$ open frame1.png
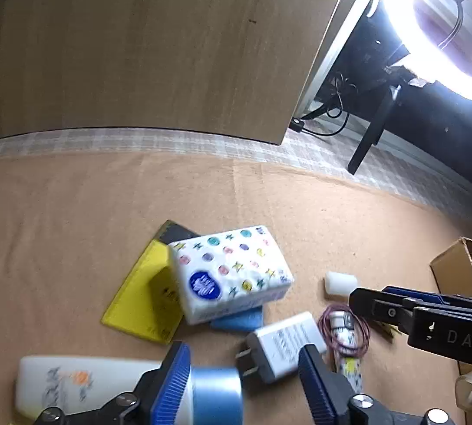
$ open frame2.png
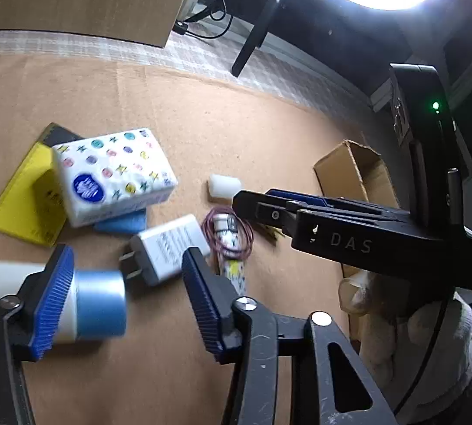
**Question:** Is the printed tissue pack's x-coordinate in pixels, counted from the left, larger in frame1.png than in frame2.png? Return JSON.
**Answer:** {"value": "yes"}

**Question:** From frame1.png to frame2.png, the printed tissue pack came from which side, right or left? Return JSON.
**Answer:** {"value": "right"}

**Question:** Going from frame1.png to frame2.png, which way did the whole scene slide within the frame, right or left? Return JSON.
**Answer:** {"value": "left"}

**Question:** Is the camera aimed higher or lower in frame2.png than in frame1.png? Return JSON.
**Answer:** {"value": "lower"}

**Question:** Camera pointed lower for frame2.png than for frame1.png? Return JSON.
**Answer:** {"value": "yes"}

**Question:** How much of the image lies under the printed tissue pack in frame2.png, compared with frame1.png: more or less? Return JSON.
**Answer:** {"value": "more"}

